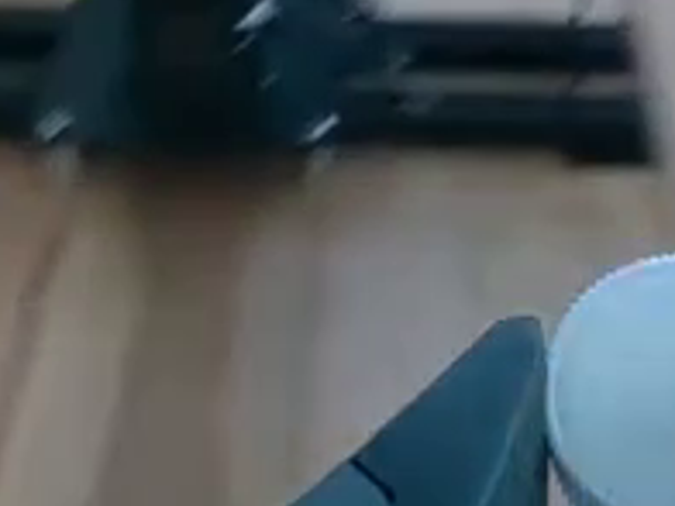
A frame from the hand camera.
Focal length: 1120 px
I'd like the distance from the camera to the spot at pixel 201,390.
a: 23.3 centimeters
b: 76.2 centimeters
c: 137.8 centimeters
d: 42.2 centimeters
d
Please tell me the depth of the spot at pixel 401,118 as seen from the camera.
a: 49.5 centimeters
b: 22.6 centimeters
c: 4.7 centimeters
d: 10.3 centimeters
a
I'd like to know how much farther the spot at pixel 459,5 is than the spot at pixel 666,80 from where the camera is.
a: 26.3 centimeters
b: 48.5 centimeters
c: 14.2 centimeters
a
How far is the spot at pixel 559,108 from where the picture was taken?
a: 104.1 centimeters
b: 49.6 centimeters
b
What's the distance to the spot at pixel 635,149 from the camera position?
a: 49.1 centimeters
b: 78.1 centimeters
a
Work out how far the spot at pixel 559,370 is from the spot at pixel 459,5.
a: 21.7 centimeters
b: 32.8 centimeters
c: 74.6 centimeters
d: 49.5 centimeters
d
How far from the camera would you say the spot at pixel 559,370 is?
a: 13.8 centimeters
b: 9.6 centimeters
b
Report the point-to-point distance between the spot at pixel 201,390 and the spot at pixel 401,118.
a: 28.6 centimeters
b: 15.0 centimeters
b
